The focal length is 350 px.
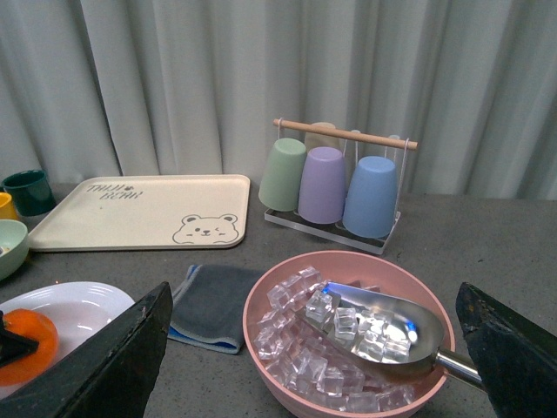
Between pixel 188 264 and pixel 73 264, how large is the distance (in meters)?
0.190

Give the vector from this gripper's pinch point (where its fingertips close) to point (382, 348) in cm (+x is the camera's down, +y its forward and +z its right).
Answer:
(10.3, 22.0, 8.8)

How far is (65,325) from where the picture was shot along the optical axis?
0.443 meters

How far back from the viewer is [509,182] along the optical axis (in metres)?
0.741

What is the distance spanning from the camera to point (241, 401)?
364mm

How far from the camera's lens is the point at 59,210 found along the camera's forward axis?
69.3cm

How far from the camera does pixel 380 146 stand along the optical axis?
0.598 metres

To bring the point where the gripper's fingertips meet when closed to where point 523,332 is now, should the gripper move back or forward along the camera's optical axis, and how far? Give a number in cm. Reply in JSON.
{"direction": "back", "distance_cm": 2.3}

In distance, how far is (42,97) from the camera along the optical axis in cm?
71.0

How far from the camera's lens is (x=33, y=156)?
0.792m

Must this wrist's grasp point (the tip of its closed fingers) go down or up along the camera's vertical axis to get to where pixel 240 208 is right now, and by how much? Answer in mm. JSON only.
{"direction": "up", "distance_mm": 32}

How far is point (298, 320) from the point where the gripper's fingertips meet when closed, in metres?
0.301

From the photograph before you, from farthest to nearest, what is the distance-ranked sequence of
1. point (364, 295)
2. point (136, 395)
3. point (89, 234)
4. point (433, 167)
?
point (433, 167)
point (89, 234)
point (364, 295)
point (136, 395)

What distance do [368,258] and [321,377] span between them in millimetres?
152

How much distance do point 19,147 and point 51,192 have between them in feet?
0.507

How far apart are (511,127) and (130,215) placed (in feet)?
2.597

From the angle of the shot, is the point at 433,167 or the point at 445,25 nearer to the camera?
the point at 445,25

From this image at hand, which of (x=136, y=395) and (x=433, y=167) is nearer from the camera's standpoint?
(x=136, y=395)

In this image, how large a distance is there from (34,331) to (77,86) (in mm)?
516

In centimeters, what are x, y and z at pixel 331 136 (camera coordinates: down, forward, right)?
(-13.3, 60.1, 9.1)

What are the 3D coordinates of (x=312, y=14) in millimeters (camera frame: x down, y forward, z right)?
(-368, 637, 63)

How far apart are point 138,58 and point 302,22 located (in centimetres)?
32.9

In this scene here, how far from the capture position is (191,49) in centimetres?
64.9

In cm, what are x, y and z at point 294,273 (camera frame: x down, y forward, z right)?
(7.1, 41.4, 1.9)

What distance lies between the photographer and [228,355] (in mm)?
412

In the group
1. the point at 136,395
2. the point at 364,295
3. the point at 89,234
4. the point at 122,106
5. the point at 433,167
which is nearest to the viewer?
the point at 136,395

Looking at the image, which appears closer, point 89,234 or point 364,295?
point 364,295
